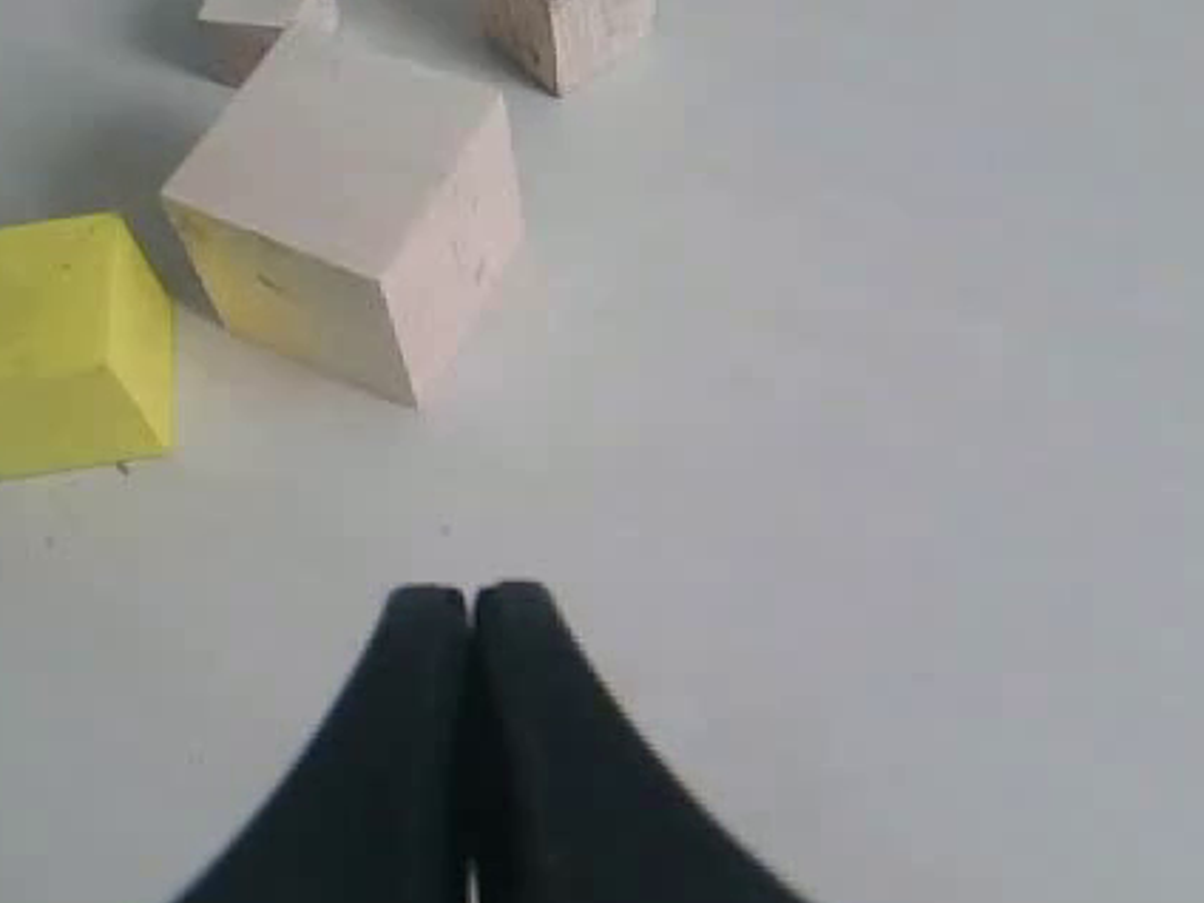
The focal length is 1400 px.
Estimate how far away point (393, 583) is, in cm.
43.1
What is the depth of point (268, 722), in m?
0.413
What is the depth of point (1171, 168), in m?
0.477
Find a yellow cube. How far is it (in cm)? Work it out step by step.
Pixel: (49, 313)
Edge pixels: (26, 224), (61, 469)
Span in pixels = √((61 - 26)² + (469 - 224)²) = 247 px
Actual span ≈ 8.1 cm
Depth = focal length · actual span / span in pixels = 1400 · 8.1 / 247 = 45.9 cm
